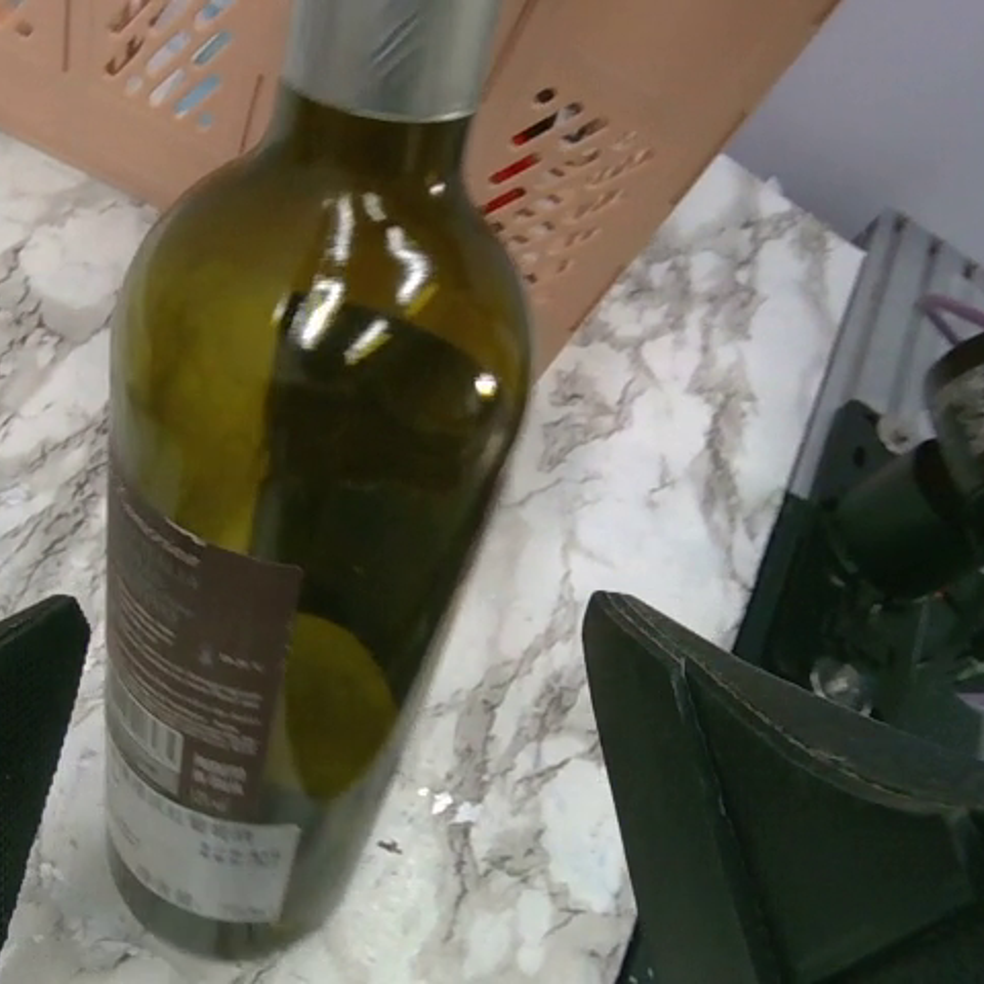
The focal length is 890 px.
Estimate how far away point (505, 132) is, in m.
0.330
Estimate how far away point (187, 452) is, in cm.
13.7
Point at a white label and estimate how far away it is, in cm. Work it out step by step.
Position in the image: (212, 862)
Edges: (107, 807), (285, 887)
Size in the image = √((285 - 107)² + (887 - 807)²) = 195 px
Actual size ≈ 4.6 cm
Depth = focal length · actual size / size in the image = 890 · 4.6 / 195 = 21.0 cm
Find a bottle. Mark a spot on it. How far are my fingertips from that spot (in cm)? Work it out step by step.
Where the fingertips would meet: at (331, 615), depth ≈ 14.9 cm
Bottle: at (320, 322), depth ≈ 12.8 cm
Ahead = object depth - fingertip depth = 12.8 - 14.9 = -2.1 cm
Right of the fingertips ≈ -0.1 cm
Down from the fingertips ≈ -4.5 cm
Straight-line distance = √(ahead² + right² + down²) = √((-2.1)² + (-0.1)² + (-4.5)²) = 5.0 cm
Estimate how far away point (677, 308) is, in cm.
50.3
